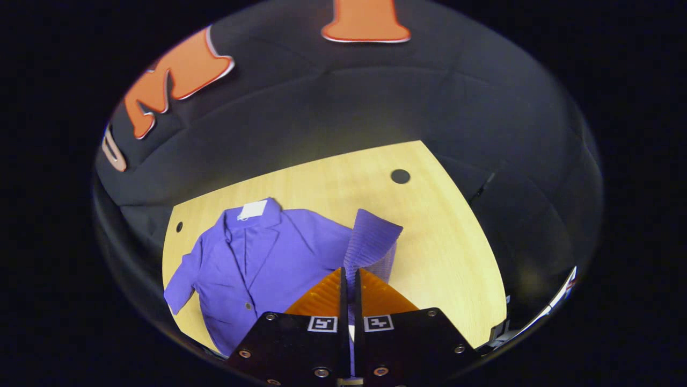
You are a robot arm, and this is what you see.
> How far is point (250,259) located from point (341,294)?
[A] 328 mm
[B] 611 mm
[A]
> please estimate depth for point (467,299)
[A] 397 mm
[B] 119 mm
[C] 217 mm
[C]
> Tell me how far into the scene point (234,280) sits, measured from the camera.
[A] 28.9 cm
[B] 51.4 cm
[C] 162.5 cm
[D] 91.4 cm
[A]
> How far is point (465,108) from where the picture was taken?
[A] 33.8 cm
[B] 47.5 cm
[A]
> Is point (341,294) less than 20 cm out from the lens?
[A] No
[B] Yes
[B]
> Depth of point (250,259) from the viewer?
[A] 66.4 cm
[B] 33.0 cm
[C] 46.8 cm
[B]
